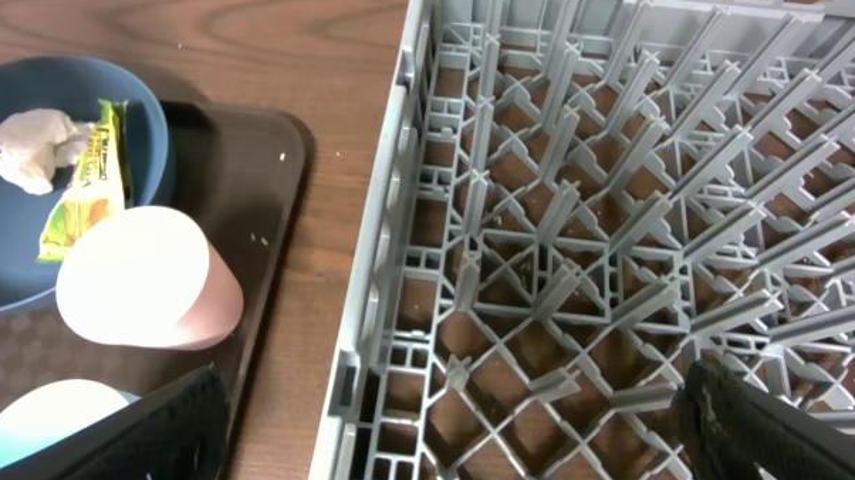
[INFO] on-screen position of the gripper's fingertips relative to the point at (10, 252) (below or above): below
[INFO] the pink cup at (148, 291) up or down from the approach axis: down
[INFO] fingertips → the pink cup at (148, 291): 21.0 centimeters
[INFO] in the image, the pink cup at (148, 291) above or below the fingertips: above
